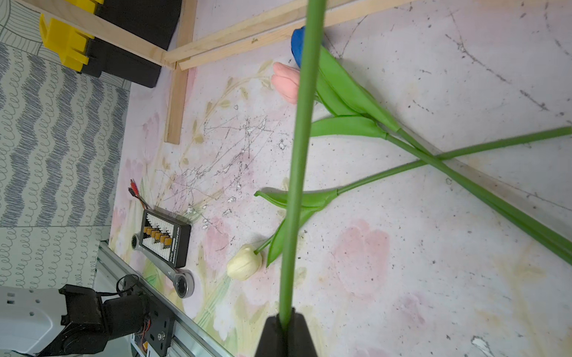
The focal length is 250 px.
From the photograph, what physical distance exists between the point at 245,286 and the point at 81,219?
1.843 ft

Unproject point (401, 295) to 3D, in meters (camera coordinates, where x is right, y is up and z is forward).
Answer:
(0.099, -0.094, 0.213)

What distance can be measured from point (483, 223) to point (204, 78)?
427mm

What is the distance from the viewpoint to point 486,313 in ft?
0.588

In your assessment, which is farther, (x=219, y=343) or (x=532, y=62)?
(x=219, y=343)

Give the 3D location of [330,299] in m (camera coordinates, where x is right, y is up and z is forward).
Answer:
(0.045, -0.115, 0.251)

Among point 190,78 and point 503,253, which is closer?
point 503,253

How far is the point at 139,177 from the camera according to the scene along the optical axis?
55.6 cm

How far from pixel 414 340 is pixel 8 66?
0.813 meters

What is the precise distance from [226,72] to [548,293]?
1.388 feet

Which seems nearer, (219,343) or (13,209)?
(219,343)

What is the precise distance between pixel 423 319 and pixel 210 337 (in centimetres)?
28.8

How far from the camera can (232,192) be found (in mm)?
359

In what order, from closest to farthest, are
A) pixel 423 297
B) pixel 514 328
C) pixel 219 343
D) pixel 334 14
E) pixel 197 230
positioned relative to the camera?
pixel 514 328 < pixel 423 297 < pixel 334 14 < pixel 219 343 < pixel 197 230

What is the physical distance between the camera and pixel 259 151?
1.101 feet

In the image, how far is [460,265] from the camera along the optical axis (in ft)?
0.629

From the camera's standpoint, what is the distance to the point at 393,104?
0.238 meters

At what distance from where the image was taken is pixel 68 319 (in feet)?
1.145

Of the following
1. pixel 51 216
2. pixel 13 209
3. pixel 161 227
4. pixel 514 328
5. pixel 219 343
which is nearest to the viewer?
pixel 514 328

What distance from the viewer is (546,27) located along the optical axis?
0.590 feet

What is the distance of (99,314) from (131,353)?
0.500ft

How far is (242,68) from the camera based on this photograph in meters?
0.376

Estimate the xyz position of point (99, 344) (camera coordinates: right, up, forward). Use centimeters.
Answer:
(-29.8, -24.8, 38.3)
